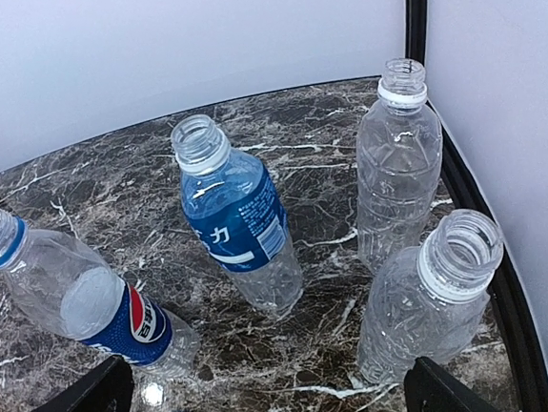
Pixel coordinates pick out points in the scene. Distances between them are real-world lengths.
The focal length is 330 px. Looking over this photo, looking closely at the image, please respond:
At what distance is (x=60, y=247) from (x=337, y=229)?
0.281 m

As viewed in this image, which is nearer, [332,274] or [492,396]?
[492,396]

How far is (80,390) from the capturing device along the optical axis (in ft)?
0.213

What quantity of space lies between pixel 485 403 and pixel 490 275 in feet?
0.175

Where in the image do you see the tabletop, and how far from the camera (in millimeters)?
(97, 175), 525 millimeters

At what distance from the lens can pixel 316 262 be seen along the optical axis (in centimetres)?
34.1

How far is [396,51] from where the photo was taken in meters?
0.533

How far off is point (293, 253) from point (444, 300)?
0.571 feet

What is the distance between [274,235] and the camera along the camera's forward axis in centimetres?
22.5

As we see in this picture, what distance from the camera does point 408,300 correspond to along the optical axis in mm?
129

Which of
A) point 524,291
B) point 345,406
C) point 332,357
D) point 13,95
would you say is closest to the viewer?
point 345,406

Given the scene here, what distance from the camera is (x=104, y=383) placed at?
2.88 inches

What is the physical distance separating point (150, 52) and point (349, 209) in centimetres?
44.4

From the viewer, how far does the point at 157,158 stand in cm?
51.2

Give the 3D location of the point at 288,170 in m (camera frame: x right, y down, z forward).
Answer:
(0.019, -0.048, 0.434)

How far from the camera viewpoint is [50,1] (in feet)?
1.339

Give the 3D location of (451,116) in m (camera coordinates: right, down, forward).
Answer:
(0.289, -0.147, 0.467)
